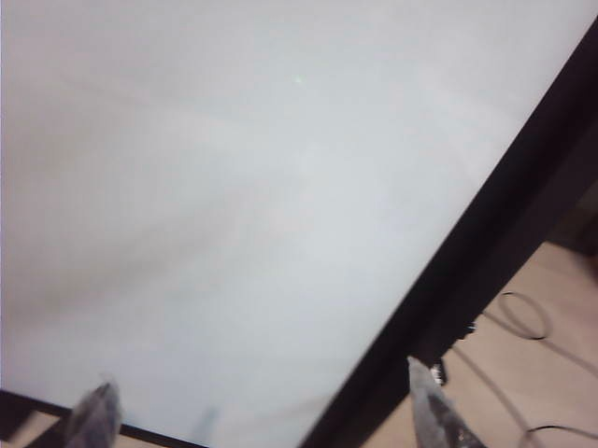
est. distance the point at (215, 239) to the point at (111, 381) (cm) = 17.0
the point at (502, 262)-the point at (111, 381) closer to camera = point at (502, 262)
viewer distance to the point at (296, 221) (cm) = 23.3
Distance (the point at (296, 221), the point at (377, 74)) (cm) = 8.7
